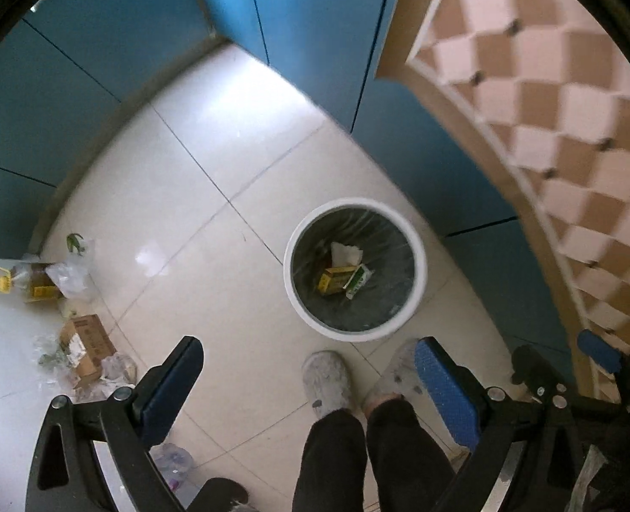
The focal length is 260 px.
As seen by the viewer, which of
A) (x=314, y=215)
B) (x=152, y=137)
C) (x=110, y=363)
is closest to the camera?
(x=314, y=215)

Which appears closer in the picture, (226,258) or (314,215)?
(314,215)

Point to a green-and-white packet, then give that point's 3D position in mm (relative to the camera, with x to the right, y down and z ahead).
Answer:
(358,281), at (104, 60, 608)

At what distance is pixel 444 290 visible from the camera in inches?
26.83

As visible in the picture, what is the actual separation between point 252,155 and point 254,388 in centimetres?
68.1

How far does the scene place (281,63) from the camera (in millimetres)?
541

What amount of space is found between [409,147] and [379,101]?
0.10 meters

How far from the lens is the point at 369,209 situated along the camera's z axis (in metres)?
0.45

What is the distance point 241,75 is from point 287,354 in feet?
3.01

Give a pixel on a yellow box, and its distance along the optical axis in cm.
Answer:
(333, 281), 58.2 cm

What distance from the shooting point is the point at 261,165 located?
705 millimetres

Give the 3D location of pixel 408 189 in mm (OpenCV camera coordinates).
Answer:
(215, -154, 560)

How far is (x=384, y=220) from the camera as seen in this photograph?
45.8 cm

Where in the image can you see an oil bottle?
(28, 282)

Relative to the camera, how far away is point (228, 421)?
2.190 feet

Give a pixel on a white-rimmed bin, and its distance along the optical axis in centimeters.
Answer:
(419,272), 43.1 centimeters

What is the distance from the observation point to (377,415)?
0.55 meters

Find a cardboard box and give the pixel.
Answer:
(85,344)

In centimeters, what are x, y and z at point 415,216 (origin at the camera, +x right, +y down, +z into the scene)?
(28.4, -11.1, 69.0)

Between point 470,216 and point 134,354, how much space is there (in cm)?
102.1

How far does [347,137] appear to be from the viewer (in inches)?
27.69

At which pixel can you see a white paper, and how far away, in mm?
(345, 255), 607 mm

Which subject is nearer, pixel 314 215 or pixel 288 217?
pixel 314 215
